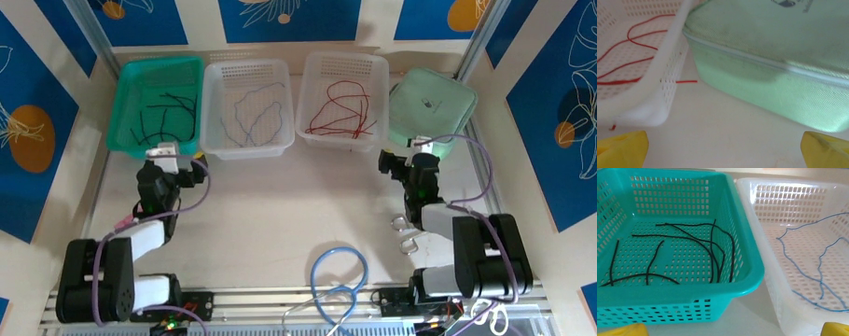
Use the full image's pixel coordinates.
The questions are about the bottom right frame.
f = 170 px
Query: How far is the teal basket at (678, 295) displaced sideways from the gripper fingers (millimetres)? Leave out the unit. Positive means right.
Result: -42
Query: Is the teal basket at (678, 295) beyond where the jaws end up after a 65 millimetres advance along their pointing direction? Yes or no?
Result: No
